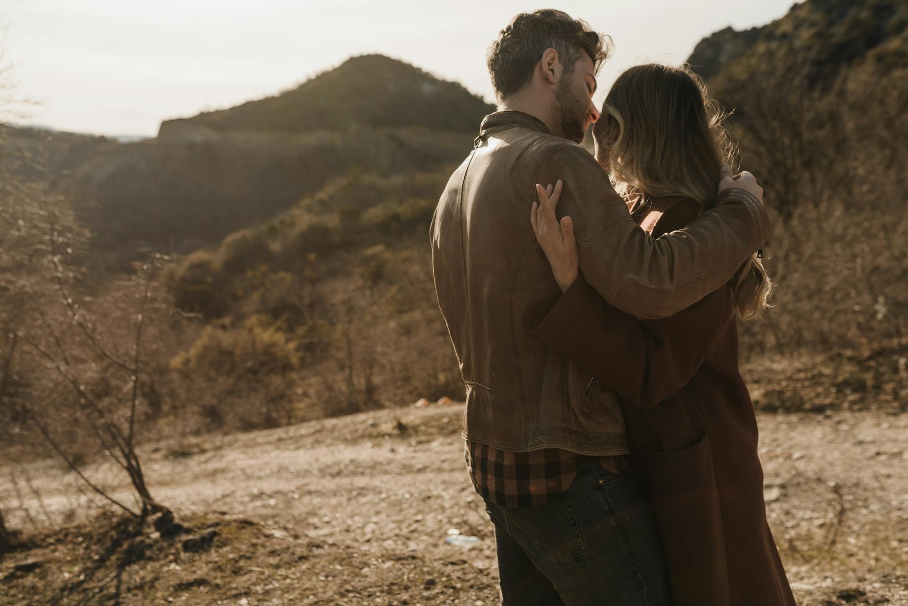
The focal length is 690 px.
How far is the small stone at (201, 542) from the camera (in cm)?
427.3
